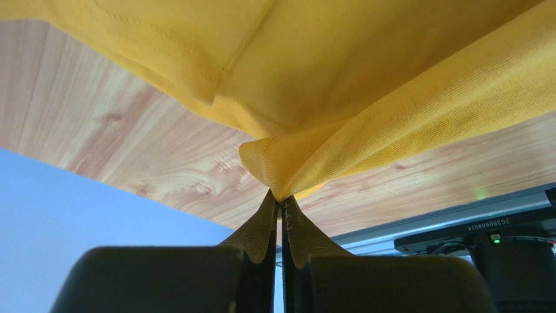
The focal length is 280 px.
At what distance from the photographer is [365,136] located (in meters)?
0.124

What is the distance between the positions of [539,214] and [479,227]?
45mm

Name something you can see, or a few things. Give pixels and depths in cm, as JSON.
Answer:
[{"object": "cloth", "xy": [365, 78], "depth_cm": 13.6}]

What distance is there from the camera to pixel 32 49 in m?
0.141

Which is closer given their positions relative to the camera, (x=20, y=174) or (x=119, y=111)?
(x=119, y=111)

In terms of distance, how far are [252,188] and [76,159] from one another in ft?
0.481

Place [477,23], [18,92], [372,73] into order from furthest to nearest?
[18,92]
[372,73]
[477,23]

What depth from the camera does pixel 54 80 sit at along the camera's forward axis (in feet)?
0.516

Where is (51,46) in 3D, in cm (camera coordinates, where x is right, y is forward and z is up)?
(-11.4, 13.8, 5.6)

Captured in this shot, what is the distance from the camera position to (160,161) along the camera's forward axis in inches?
8.73

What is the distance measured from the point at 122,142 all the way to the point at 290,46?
14.9 centimetres

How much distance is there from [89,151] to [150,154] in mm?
51

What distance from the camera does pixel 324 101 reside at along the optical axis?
0.149 m

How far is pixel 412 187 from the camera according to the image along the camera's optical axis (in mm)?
225

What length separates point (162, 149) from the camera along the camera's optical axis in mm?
208

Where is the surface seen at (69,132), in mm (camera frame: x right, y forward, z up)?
(-151, 199, 19)

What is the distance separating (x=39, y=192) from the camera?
0.284 meters
